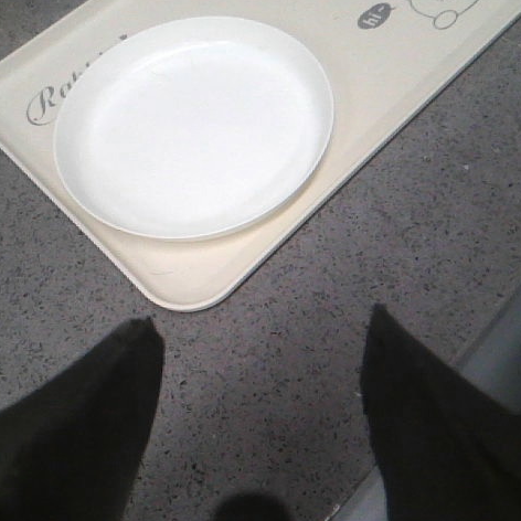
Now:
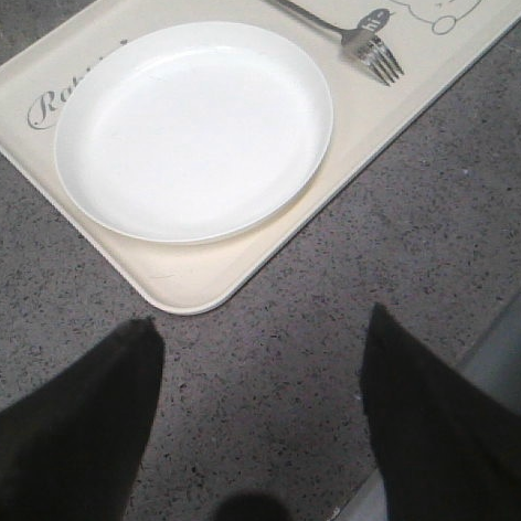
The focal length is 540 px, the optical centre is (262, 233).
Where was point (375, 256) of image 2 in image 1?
[376, 253]
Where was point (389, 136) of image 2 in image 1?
[389, 132]
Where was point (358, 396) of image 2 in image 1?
[358, 393]
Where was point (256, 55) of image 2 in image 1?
[256, 50]
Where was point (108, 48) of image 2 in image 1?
[108, 43]
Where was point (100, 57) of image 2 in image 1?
[100, 53]
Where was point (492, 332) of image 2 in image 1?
[493, 329]
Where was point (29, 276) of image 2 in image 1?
[29, 273]
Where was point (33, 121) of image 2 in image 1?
[33, 117]
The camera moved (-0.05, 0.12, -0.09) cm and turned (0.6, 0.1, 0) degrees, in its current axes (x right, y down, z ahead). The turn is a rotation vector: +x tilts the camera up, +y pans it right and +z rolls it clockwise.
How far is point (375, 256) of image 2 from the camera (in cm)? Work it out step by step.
Same point in image 1: (376, 253)
Lens distortion: small
Without the rotation = (376, 253) rotated by (-0.6, -0.1, 0) degrees = (375, 259)
Shift in y = 259 - 256 = 3 px, too small to triangulate
Depth by eye ≈ 31.4 cm
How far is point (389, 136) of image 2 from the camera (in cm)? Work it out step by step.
Same point in image 1: (389, 132)
Lens distortion: small
Without the rotation = (389, 132) rotated by (-0.6, -0.1, 0) degrees = (388, 138)
Shift in y = 138 - 136 = 2 px, too small to triangulate
Depth by eye ≈ 34.8 cm
